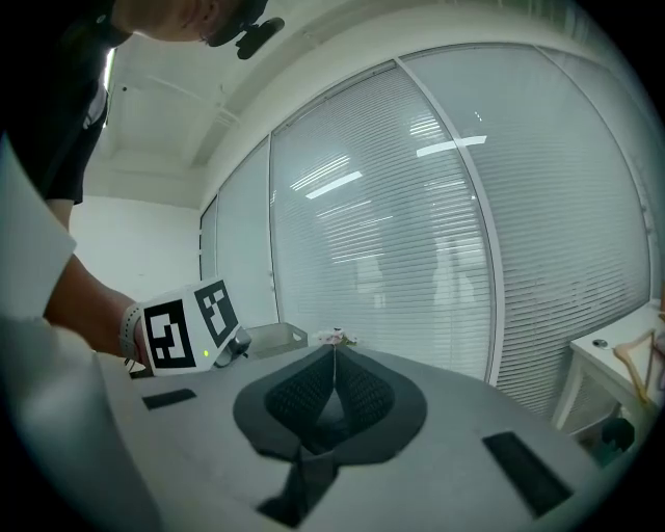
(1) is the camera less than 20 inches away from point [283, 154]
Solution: No.
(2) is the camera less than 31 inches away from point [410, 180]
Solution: Yes.
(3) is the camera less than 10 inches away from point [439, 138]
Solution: No.
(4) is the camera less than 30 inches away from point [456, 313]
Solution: Yes.
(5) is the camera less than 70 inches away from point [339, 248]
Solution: Yes.
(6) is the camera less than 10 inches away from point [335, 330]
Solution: No.
